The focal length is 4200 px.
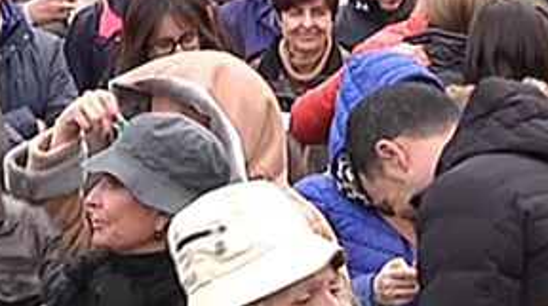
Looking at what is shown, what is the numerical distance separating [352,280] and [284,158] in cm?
149

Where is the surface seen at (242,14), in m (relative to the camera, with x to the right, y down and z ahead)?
(-0.13, -0.58, 17.55)

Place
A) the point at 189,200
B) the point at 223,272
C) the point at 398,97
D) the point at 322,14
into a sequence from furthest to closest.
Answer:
the point at 322,14 → the point at 398,97 → the point at 189,200 → the point at 223,272

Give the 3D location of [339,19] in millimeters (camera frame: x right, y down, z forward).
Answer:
(257, -521, 16440)

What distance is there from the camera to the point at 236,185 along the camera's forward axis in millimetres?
7744

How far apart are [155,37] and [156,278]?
453cm

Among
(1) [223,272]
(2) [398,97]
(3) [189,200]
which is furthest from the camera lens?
(2) [398,97]

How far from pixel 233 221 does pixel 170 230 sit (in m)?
0.34

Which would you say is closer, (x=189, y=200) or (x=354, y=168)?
(x=189, y=200)

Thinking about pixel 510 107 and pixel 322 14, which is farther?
pixel 322 14

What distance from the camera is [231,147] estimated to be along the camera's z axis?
31.6 feet

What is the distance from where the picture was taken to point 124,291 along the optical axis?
27.9 feet

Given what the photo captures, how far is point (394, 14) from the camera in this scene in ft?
53.8

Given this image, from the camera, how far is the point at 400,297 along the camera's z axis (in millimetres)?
9969

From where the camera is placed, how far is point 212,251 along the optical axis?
7336 mm

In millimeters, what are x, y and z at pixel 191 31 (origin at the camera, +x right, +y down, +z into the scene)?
(-259, -382, 13158)

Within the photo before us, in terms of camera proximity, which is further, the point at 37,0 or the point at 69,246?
the point at 37,0

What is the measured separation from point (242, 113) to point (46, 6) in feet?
17.4

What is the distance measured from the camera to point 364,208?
34.2ft

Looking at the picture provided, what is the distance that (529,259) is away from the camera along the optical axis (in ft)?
30.5

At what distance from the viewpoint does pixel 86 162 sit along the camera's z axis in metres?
8.99

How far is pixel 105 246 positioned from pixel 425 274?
993 millimetres

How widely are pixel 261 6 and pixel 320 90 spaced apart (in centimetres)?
406
